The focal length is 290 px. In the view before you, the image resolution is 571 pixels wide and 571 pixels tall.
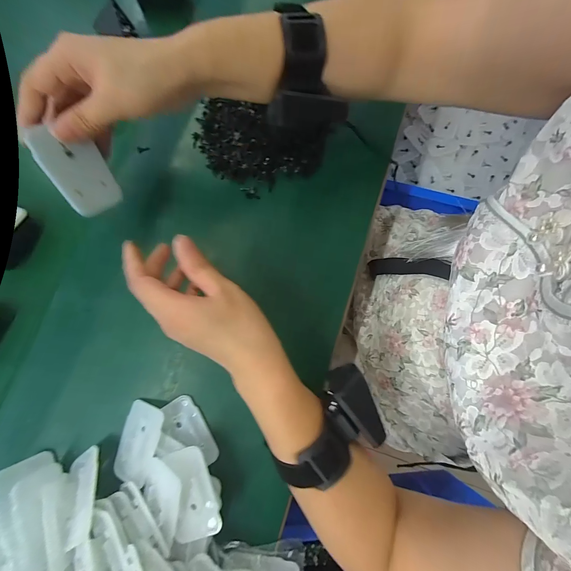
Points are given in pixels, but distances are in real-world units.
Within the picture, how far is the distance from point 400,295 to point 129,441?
0.327m

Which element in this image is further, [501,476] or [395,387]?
[395,387]

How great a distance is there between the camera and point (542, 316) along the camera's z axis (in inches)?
7.09

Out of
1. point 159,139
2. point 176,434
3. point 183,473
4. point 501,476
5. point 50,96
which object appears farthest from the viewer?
point 159,139

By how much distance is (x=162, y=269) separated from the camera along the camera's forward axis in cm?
25.2

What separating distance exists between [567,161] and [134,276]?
297mm

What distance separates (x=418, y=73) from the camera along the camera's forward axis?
24.3 centimetres

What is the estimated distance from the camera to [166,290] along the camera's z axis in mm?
208

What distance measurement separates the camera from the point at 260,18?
22.0 centimetres

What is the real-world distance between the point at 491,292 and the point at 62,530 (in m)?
0.389

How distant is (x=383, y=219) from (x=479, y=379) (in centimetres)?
30.7

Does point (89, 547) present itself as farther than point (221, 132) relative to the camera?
No

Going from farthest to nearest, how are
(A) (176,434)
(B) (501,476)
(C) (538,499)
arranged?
(A) (176,434) > (B) (501,476) > (C) (538,499)

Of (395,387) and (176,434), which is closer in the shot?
(176,434)

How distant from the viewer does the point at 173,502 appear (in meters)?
0.243

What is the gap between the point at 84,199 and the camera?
9.56 inches

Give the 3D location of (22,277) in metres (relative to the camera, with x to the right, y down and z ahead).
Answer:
(-0.283, -0.008, 0.310)

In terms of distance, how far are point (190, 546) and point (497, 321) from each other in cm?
30.6

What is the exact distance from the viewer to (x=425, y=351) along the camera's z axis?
12.50 inches

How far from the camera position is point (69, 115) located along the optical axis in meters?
0.217

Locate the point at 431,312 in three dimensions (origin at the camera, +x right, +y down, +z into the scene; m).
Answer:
(0.160, 0.029, 0.315)

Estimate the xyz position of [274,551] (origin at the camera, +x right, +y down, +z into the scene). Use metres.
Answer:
(-0.010, 0.246, 0.265)

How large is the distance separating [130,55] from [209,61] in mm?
53
